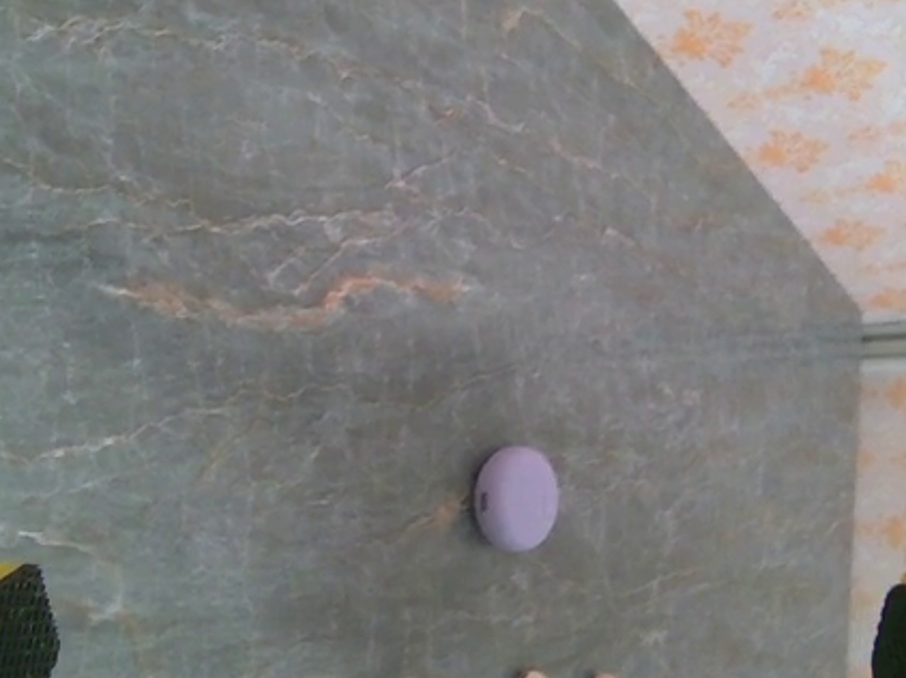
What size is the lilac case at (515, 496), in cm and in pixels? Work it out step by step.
True size ≈ 4.8 cm
Endpoints: (515, 447), (515, 552)
Apparent size = 552 - 447 = 105 px
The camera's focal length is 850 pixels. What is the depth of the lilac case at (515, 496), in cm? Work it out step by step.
Distance = focal length * true size / apparent size = 850 * 4.8 / 105 = 38.9 cm
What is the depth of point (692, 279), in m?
0.588
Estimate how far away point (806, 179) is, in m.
0.686
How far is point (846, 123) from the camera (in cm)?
61.0
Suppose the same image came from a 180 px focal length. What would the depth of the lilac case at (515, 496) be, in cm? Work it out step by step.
Distance = focal length * true size / apparent size = 180 * 4.8 / 105 = 8.2 cm
